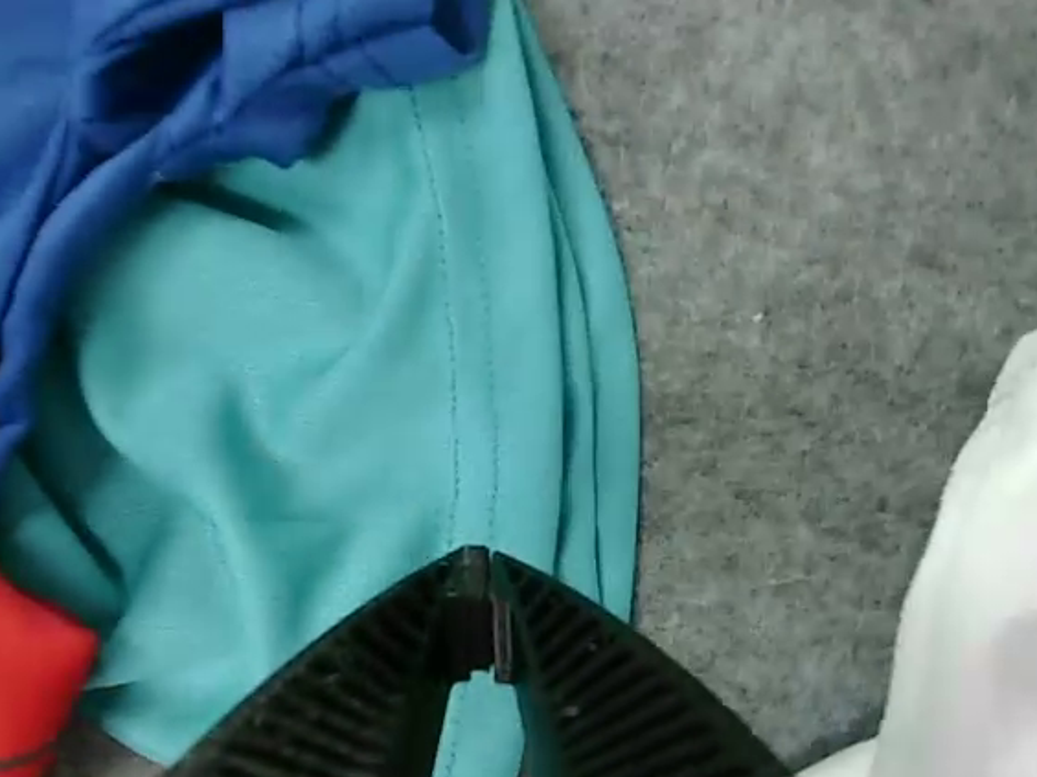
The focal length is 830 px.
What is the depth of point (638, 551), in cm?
15.5
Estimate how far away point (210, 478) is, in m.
0.138
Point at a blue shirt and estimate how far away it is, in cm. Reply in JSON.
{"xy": [91, 100], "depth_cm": 11.6}
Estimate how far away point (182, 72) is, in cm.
11.9
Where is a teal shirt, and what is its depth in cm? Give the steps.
Position in the image: (339, 368)
Endpoints: (7, 485), (626, 287)
Apparent span = sqrt((626 - 7)**2 + (485 - 287)**2) = 650 px
Physical span ~ 11.0 cm
Depth = focal length * physical span / apparent span = 830 * 11.0 / 650 = 14.0 cm
